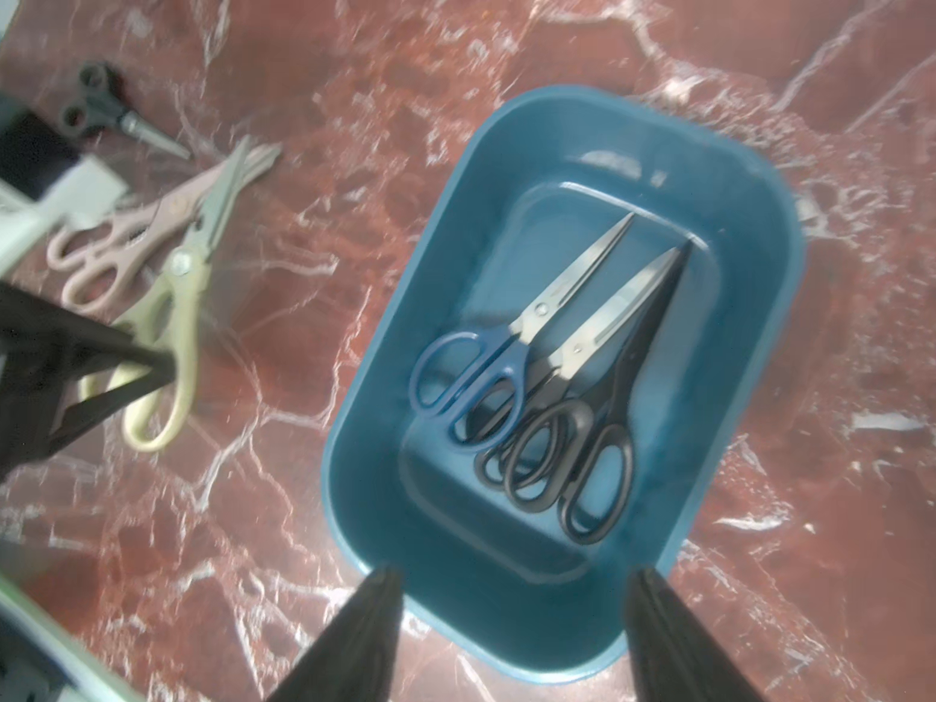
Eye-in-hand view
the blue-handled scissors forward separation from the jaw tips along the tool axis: 0.15 m
